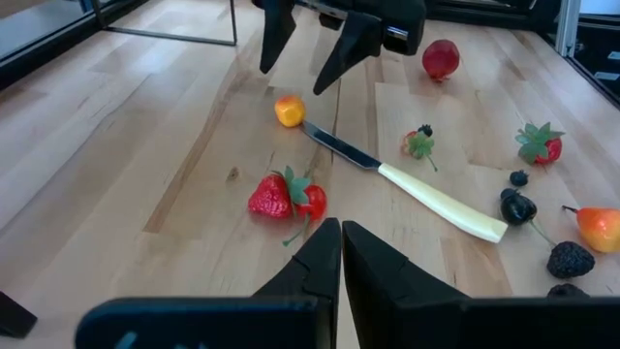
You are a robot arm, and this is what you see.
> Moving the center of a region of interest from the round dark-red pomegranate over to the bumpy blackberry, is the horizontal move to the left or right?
right
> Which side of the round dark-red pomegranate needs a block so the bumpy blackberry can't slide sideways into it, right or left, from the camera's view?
right
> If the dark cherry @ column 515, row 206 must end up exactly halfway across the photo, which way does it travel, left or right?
left
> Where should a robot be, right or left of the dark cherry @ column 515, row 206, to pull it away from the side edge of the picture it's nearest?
left
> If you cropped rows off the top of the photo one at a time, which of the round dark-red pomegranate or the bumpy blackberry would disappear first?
the round dark-red pomegranate
